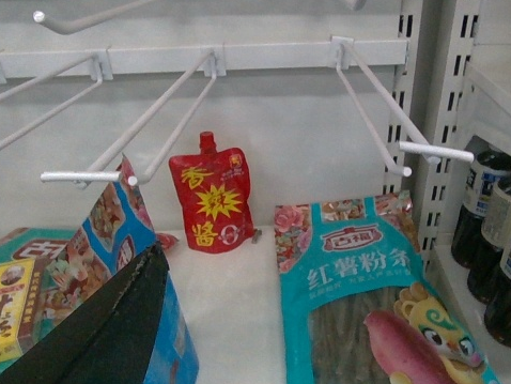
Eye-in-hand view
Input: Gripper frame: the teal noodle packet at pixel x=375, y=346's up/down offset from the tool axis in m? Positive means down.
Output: 0.286
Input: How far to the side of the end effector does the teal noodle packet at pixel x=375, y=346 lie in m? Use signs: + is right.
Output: 0.064
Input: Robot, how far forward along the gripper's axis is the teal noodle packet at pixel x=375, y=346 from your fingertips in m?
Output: 0.190
